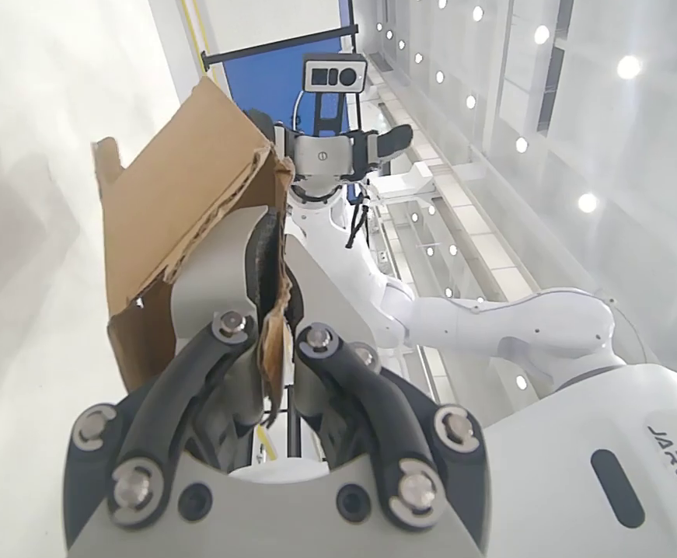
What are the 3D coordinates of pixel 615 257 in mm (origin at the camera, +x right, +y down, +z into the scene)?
(3159, -253, 4629)

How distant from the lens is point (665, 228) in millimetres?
4024

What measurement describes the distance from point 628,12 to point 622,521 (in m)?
5.10

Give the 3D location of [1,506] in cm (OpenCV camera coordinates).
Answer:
(-18.9, 13.2, 18.6)

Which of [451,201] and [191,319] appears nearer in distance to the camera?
[191,319]

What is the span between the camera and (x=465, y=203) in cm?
657.9

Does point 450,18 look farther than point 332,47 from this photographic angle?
Yes

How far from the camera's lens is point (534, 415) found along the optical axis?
0.47m

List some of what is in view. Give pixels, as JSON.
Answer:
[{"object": "carton", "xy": [179, 198]}]

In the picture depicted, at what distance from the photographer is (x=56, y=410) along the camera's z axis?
239mm

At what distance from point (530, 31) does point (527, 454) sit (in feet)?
19.49

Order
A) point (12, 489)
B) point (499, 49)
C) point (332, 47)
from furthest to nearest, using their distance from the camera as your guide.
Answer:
1. point (499, 49)
2. point (332, 47)
3. point (12, 489)

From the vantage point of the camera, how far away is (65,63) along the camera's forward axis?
261 mm

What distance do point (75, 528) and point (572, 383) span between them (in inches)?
23.42

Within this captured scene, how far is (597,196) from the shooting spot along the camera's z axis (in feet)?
15.20

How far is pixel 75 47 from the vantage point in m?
0.28

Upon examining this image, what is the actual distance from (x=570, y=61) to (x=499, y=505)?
5509 millimetres

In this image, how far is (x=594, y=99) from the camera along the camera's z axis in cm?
431.1
